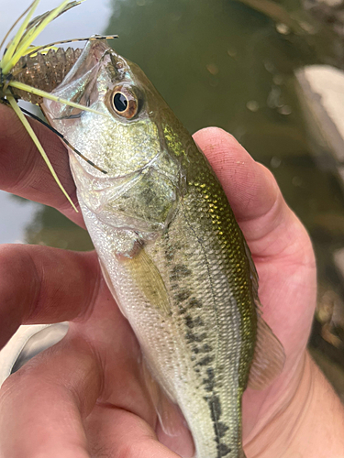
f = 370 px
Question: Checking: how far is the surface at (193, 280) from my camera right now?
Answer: Around 9.7 centimeters

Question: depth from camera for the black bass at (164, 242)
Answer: Around 9.5 centimeters

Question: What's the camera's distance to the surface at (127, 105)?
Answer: Around 8.6 centimeters

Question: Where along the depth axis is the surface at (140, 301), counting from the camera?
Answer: Around 10.1 centimeters

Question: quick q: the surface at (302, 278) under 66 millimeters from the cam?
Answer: Nope

